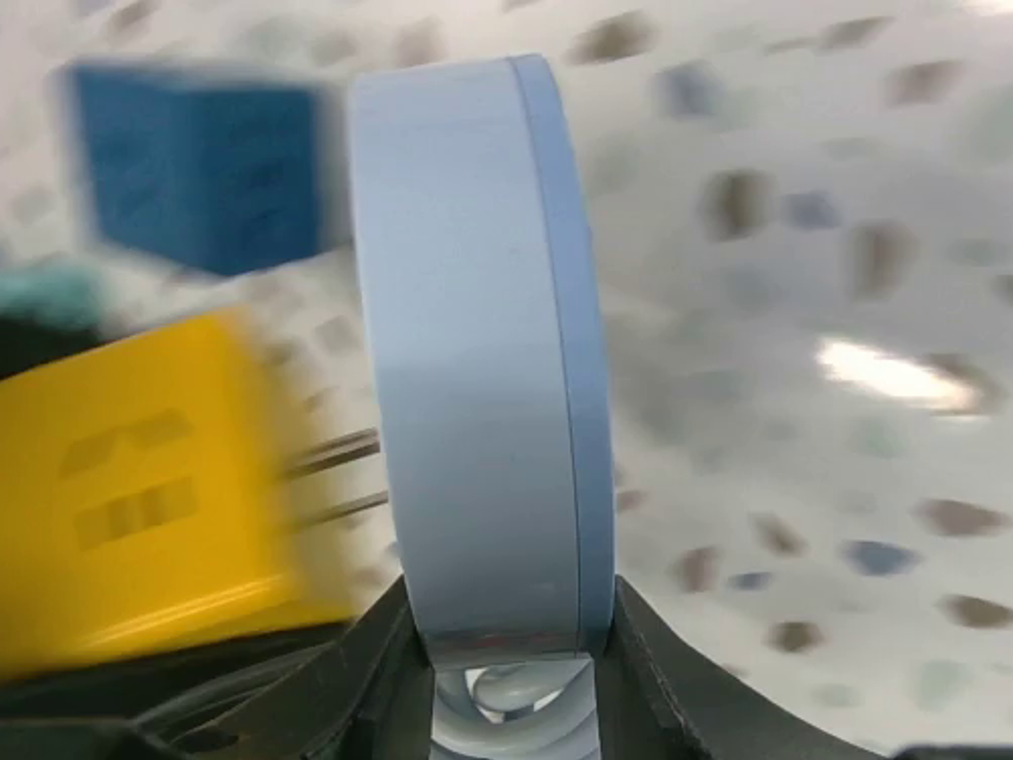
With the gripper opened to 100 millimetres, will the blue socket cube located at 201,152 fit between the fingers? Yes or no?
yes

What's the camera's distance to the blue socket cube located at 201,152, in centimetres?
23.7 centimetres from the camera.

